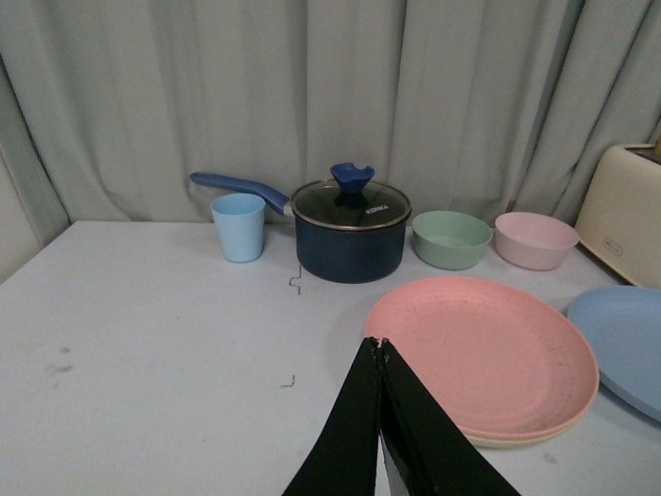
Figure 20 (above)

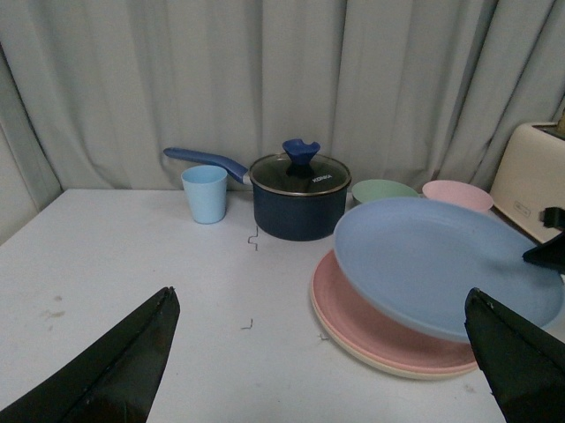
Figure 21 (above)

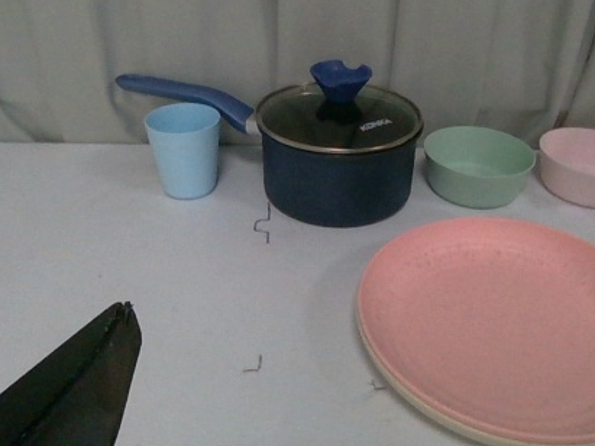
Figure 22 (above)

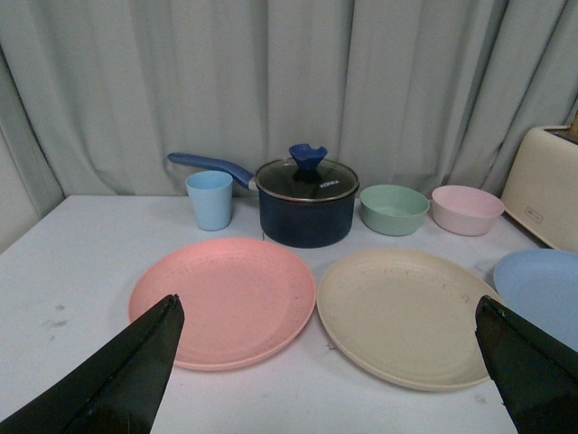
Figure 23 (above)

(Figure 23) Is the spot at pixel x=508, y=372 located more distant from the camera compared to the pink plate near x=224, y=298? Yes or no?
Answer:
no
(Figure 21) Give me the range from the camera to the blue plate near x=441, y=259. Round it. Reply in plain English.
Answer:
It's 41 centimeters away.
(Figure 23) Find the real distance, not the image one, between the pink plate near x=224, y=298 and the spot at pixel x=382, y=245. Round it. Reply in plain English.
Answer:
I'd say 27 centimeters.
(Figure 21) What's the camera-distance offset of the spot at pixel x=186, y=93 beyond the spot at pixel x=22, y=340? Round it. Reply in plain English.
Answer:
The spot at pixel x=186, y=93 is farther by 19 centimeters.
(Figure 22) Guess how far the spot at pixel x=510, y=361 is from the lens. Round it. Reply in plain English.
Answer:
Depth: 42 centimeters.
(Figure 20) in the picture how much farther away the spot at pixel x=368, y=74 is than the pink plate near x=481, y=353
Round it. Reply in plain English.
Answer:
12 centimeters.
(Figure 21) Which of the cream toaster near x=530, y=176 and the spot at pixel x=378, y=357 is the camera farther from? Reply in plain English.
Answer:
The cream toaster near x=530, y=176 is further away.
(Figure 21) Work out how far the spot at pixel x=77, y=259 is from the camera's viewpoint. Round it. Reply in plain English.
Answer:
Close to 53 centimeters.
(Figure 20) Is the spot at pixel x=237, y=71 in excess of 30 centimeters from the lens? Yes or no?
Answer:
yes
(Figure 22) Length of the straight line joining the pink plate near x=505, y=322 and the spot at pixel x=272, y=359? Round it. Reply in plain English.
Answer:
About 18 centimeters, straight-line.
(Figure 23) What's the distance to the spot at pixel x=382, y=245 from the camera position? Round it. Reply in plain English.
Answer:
Approximately 58 centimeters.
